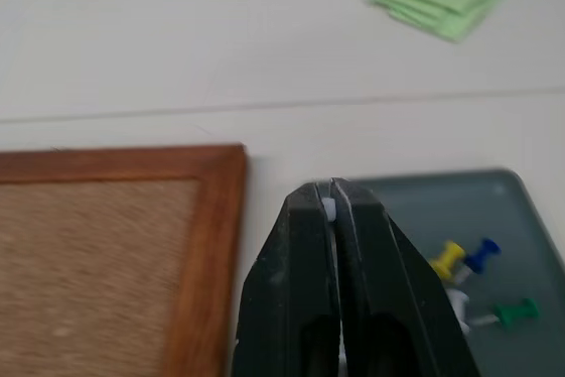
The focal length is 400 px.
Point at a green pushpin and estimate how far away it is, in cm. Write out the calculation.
Position in the image: (508, 315)
Edge pixels: (468, 323), (536, 308)
Apparent span = sqrt((536 - 468)^2 + (323 - 308)^2) = 70 px
Actual span: about 2.5 cm
Depth = focal length * actual span / apparent span = 400 * 2.5 / 70 = 14.3 cm
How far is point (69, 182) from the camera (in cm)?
18.6
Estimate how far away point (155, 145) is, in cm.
21.4
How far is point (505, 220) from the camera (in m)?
0.173
